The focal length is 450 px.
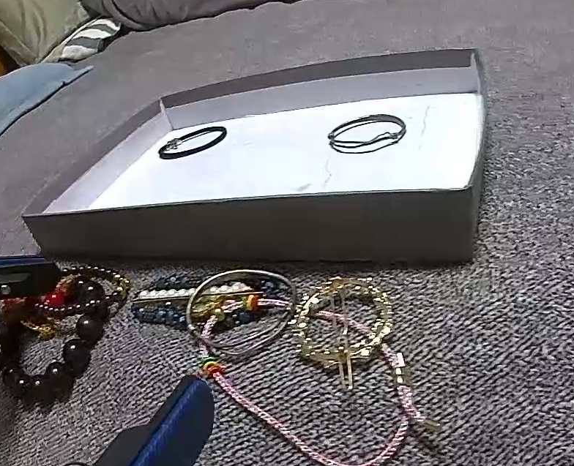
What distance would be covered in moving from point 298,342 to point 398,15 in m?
0.542

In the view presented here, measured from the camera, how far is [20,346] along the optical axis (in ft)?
0.742

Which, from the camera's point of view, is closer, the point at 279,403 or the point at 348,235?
the point at 279,403

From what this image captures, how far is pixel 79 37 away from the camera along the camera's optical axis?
3.492 ft

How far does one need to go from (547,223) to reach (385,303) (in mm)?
84

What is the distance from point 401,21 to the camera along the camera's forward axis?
532mm

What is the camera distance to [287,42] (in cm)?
57.4

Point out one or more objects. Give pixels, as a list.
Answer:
- pink cord bracelet (322, 421)

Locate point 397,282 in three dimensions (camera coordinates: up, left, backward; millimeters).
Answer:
(-20, -44, -175)

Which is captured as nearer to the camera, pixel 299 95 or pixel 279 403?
pixel 279 403

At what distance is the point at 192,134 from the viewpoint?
1.272ft

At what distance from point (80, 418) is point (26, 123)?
73.7 cm

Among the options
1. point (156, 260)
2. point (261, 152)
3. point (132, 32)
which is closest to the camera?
point (156, 260)

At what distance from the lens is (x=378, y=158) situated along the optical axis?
10.22 inches

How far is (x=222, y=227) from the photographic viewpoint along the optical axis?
20.7 cm

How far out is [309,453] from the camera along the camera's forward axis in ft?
0.458

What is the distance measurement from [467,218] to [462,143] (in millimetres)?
107

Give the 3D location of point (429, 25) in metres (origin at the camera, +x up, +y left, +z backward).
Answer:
(0.259, -0.163, -0.494)
